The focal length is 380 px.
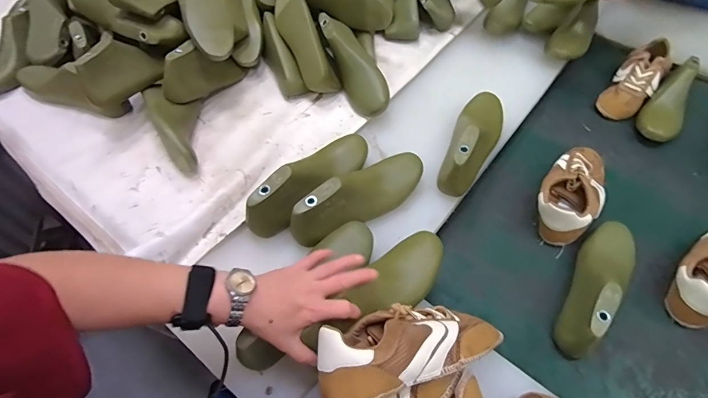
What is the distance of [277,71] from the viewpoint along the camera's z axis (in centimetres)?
76.7

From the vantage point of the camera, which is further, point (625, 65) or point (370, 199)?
point (625, 65)

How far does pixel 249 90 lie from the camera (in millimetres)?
782

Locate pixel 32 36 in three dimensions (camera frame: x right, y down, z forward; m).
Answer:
(-0.640, -0.324, 0.757)

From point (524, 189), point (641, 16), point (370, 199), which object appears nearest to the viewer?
point (370, 199)

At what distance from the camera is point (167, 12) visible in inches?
27.38

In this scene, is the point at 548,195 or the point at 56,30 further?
the point at 56,30

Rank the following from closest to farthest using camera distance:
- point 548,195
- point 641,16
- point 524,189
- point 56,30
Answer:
point 548,195 → point 524,189 → point 56,30 → point 641,16

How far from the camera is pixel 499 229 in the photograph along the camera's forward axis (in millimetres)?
651

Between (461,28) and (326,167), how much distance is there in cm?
52.9

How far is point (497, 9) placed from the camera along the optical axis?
0.853 m

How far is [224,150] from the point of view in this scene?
0.686 metres

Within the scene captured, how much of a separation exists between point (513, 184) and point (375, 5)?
0.430 metres

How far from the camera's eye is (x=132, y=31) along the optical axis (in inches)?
26.37

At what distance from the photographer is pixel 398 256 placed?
0.531 meters

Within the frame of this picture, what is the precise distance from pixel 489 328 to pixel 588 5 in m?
0.777

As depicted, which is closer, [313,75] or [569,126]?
[313,75]

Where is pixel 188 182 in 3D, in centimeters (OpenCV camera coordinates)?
(-27.9, -2.7, 64.3)

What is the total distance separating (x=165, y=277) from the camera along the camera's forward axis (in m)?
0.370

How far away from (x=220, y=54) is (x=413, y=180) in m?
0.397

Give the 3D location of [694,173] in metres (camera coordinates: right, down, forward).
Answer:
(0.633, -0.048, 0.707)

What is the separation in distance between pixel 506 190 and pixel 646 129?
1.082 feet

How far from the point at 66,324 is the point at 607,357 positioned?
646 millimetres
